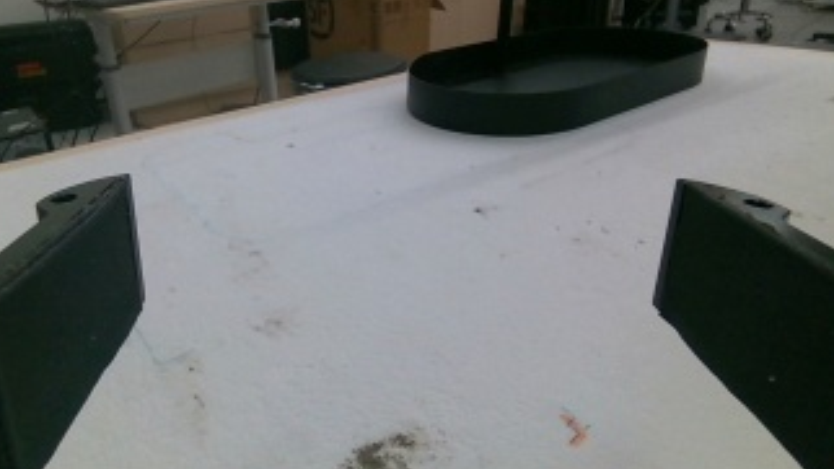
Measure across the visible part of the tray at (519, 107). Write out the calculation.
Physical span ≈ 25.2 cm
Opposite edges: (407, 100), (702, 63)
Span in the image = sqrt((702 - 407)^2 + (100 - 63)^2) = 297 px
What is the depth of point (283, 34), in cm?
222.4
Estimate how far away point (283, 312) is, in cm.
22.8
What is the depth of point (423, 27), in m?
2.170
